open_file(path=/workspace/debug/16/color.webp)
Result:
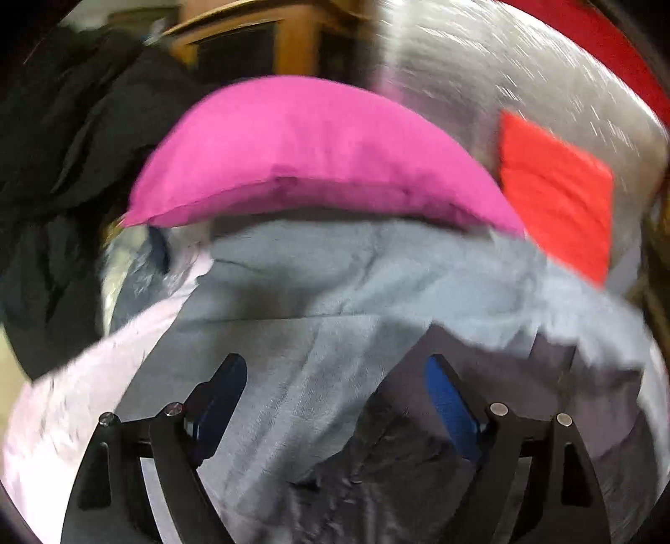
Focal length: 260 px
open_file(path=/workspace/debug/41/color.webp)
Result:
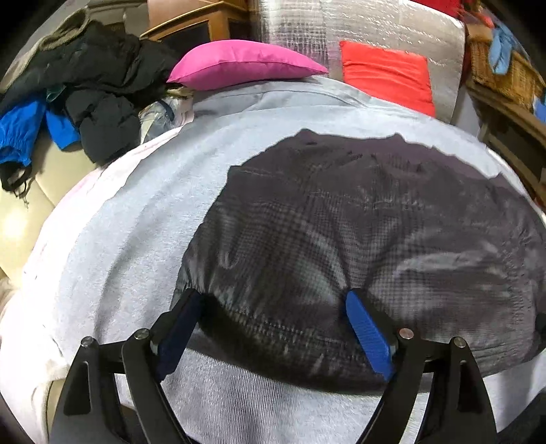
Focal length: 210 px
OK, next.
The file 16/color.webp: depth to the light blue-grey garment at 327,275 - 12 inches
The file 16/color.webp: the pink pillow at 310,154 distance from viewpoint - 7 inches
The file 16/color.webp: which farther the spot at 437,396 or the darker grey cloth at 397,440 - The darker grey cloth at 397,440
